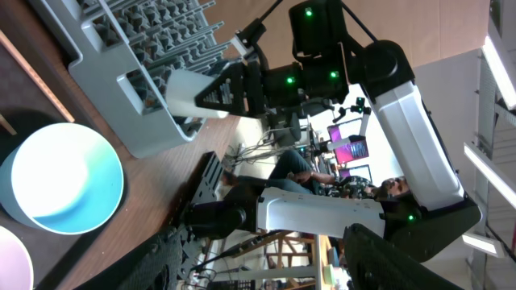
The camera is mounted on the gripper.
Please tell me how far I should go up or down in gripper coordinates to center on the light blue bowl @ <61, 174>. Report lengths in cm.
9.3 cm down

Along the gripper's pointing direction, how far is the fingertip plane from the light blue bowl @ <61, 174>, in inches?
7.4 in

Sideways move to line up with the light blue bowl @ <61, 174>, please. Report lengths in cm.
23.3 cm to the left

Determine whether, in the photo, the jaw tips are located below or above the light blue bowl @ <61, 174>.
below

